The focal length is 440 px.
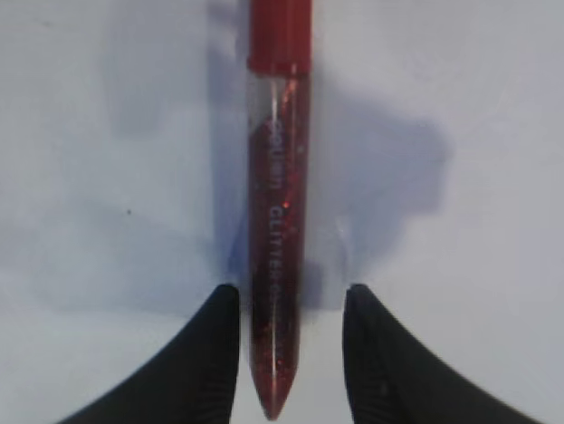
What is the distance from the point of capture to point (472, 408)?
0.067m

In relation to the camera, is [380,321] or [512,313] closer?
[380,321]

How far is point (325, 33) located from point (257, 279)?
59mm

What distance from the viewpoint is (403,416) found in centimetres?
6.8

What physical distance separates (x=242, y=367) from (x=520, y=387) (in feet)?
0.319

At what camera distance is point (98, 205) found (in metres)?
0.111

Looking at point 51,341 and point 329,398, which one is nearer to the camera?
point 51,341

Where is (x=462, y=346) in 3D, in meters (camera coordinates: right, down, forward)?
(0.058, 0.043, 0.146)

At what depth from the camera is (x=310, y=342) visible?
0.453ft

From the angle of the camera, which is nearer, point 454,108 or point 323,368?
point 454,108

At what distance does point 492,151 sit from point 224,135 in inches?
2.73

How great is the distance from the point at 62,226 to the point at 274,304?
0.057 metres

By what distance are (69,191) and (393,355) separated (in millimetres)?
82

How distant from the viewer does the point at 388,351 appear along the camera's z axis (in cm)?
8.6

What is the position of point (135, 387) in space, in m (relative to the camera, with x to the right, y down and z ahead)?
(-0.024, 0.028, 0.074)

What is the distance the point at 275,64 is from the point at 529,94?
2.58 inches

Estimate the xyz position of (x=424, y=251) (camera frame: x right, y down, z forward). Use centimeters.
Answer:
(4.1, 1.1, 12.8)

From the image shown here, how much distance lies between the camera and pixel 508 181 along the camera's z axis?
12.1 centimetres

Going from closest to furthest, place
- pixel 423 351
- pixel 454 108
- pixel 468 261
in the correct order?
pixel 423 351 → pixel 454 108 → pixel 468 261

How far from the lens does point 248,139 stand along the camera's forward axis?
99 millimetres

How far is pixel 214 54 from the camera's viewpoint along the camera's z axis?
98 millimetres

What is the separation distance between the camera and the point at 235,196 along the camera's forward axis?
0.114 metres

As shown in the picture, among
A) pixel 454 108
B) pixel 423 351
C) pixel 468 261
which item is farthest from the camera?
pixel 468 261
